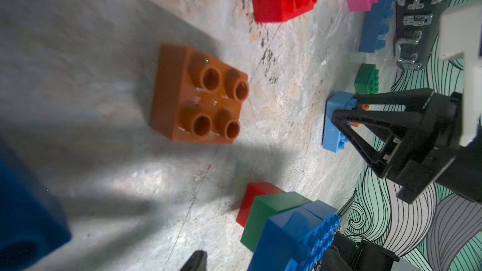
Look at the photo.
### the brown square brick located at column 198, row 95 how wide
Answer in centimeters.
3.7

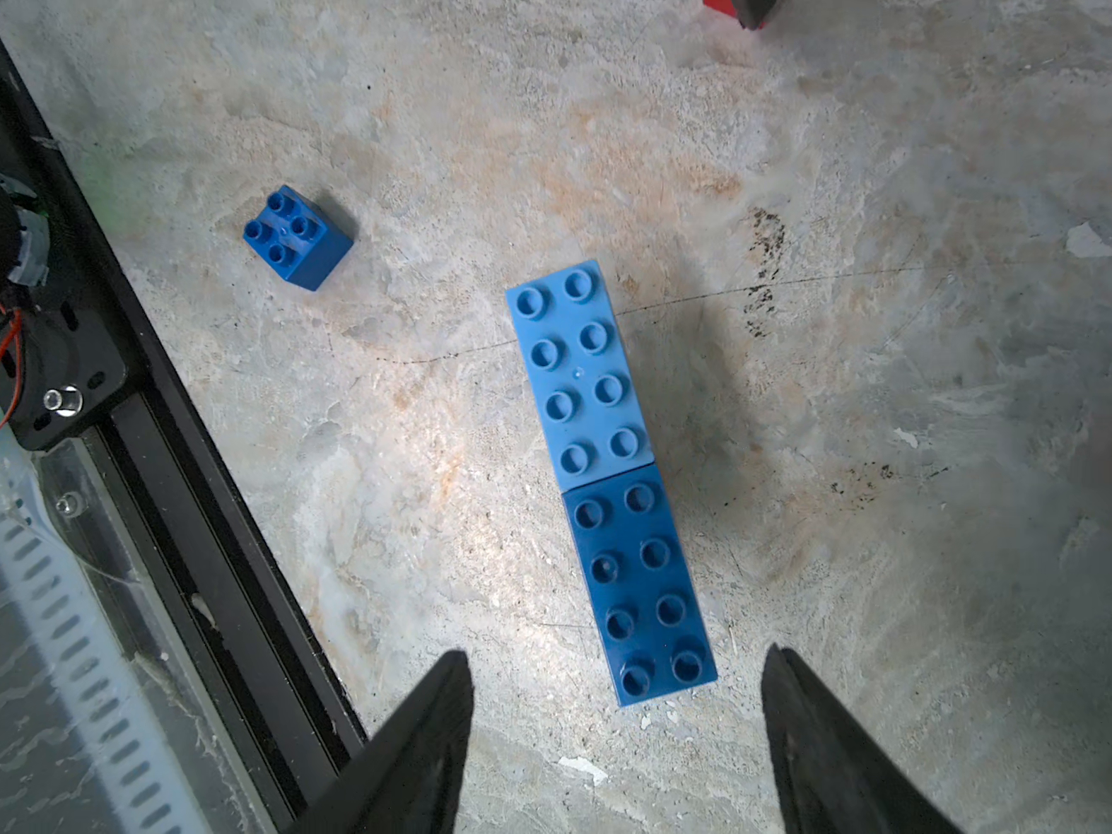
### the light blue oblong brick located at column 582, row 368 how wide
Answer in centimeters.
3.1

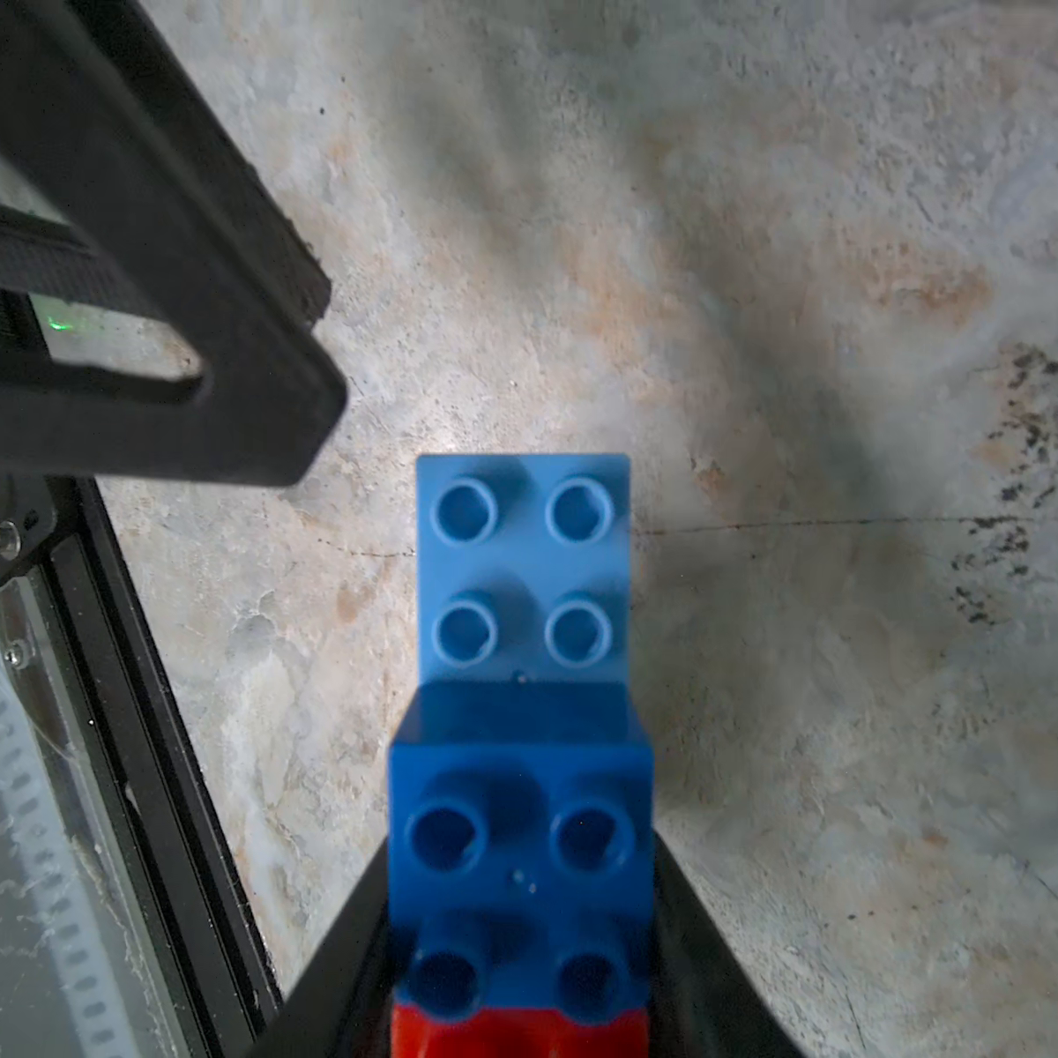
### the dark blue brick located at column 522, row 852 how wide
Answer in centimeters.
3.2

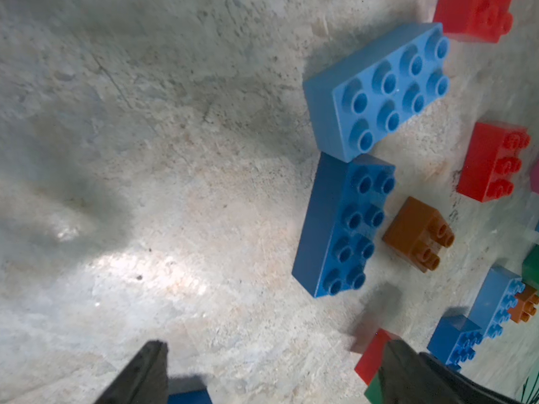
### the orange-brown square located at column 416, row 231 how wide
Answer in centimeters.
3.5

